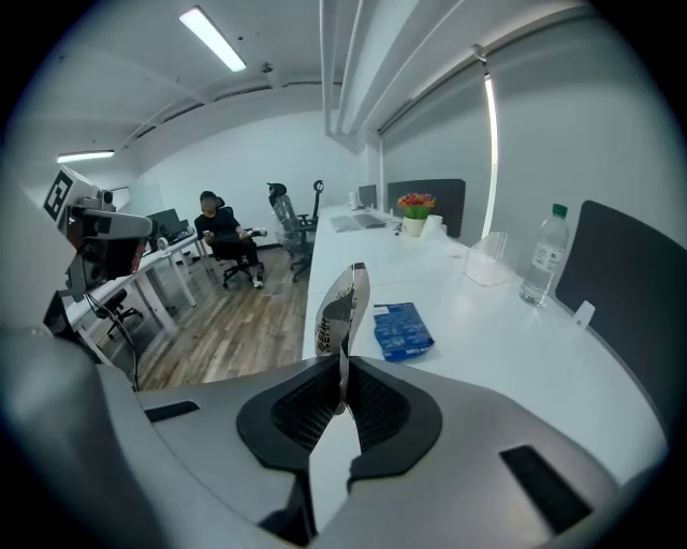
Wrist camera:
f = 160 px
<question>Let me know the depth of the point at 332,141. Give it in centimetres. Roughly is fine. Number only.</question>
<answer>242</answer>
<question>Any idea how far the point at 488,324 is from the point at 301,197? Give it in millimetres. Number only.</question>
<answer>3210</answer>
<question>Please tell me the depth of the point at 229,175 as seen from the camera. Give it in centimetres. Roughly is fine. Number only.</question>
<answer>242</answer>
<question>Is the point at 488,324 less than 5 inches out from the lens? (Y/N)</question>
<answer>N</answer>
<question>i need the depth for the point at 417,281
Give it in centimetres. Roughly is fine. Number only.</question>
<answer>37</answer>
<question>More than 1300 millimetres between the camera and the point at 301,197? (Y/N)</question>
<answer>Y</answer>
